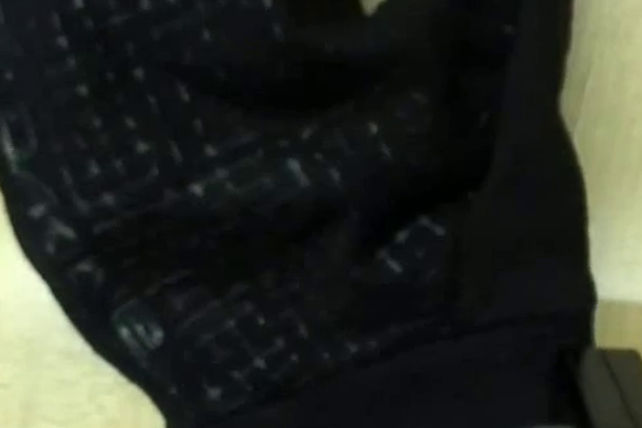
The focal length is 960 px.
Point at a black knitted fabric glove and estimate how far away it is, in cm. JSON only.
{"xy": [283, 158], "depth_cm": 16.7}
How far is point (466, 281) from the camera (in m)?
0.176
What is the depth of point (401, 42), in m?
0.168
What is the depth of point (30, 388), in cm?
19.8
